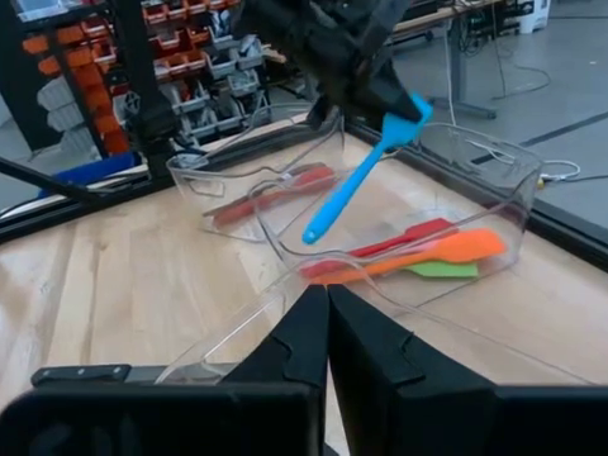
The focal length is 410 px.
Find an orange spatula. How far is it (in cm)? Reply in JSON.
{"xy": [474, 245], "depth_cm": 42.7}
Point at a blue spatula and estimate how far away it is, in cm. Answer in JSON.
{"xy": [400, 131], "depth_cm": 41.4}
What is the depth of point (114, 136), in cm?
252.1
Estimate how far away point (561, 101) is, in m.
2.68
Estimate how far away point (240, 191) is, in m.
0.60
